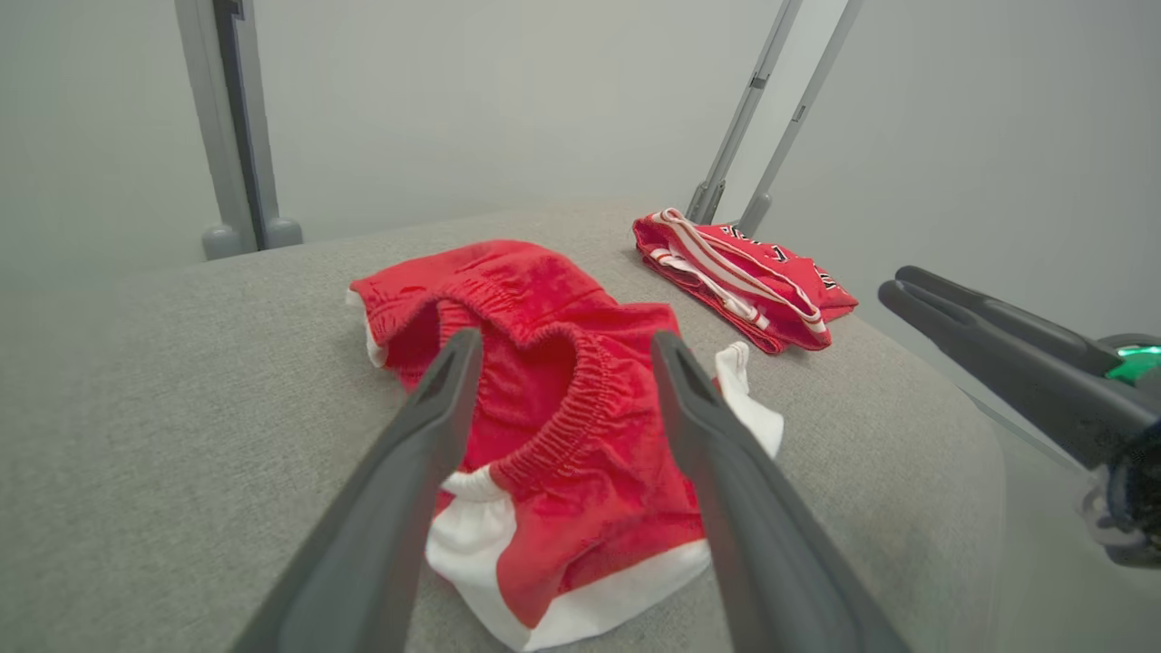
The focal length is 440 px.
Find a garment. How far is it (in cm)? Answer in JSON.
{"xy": [751, 279], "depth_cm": 35.5}
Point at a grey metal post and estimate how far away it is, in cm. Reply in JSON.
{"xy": [703, 205], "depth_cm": 123.0}
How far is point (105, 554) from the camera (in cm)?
14.7
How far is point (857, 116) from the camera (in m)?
1.00
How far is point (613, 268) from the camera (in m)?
0.41
